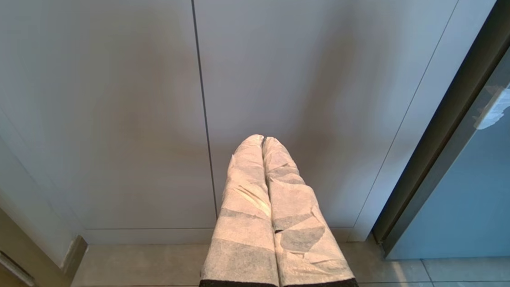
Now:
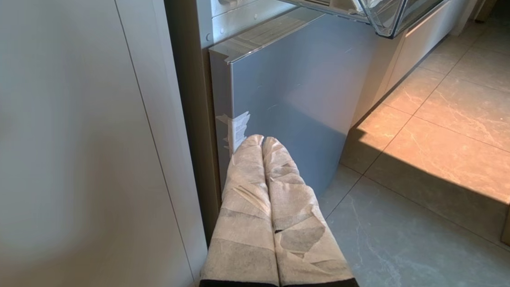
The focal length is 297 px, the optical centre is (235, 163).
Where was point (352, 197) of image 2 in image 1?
hidden
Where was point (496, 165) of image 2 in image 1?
out of view
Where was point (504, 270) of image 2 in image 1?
out of view
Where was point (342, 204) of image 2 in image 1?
hidden
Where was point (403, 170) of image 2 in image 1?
hidden
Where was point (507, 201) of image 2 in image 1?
out of view
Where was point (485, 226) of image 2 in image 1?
out of view
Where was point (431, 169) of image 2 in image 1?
hidden
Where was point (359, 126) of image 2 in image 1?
hidden
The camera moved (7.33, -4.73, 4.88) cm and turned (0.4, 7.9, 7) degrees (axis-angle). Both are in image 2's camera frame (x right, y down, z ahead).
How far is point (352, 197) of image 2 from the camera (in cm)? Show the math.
In image 1: hidden, so can't triangulate
Estimated depth ≈ 122.3 cm
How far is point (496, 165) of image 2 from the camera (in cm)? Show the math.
In image 1: out of view, so can't triangulate
Estimated depth ≈ 131.7 cm
